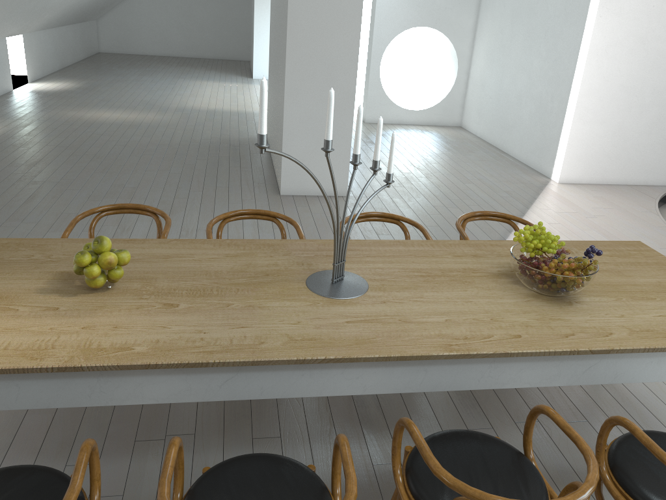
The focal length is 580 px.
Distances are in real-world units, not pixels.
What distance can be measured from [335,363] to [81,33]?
15756mm

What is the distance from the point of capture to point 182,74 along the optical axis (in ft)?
45.7

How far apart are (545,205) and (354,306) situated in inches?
184

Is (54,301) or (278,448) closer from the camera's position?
(54,301)

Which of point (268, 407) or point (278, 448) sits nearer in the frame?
point (278, 448)

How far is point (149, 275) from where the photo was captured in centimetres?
237

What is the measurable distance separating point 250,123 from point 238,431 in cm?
708

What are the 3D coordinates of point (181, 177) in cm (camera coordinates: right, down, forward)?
(-165, -60, 629)

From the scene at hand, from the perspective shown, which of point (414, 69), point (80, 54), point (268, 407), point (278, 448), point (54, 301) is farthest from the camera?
point (414, 69)

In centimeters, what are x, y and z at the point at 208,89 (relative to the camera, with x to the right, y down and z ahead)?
(-261, -300, 1207)

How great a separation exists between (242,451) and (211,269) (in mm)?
841

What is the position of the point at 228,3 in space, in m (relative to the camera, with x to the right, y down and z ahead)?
(-3.11, -6.81, 17.16)

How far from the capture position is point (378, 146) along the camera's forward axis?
234cm

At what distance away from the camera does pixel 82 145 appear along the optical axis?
7227 mm

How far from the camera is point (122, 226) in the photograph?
192 inches

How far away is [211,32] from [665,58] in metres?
13.6

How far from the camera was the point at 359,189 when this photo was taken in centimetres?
636

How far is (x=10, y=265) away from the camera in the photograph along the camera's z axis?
2369mm

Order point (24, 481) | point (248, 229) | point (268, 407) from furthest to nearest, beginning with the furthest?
point (248, 229) > point (268, 407) > point (24, 481)

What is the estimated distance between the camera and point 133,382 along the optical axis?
1.88m

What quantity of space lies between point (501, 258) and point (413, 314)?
789 mm

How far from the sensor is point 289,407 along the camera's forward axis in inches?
114

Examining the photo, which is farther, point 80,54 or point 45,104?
point 80,54
